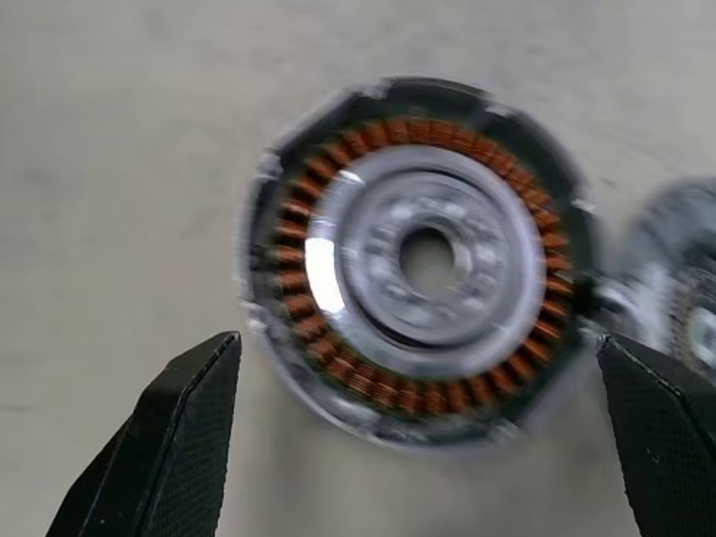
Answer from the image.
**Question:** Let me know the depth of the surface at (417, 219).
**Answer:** 13.6 cm

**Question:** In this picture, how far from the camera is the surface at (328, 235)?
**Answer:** 13.1 cm

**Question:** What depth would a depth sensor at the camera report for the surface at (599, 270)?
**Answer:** 14.3 cm

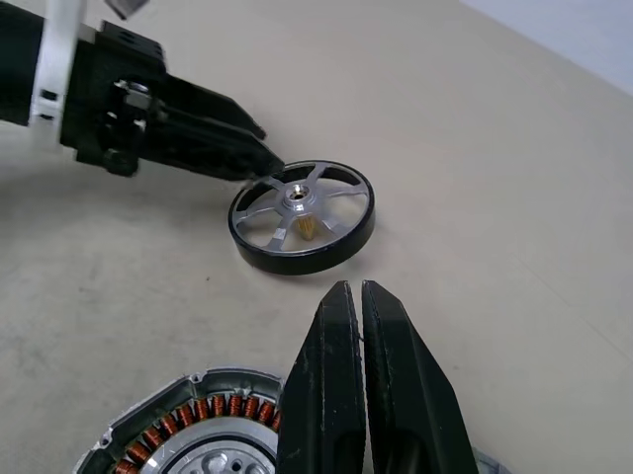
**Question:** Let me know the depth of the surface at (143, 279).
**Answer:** 16.6 cm

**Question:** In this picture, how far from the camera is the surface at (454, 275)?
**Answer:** 19.0 cm

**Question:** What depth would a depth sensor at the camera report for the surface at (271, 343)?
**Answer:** 15.4 cm

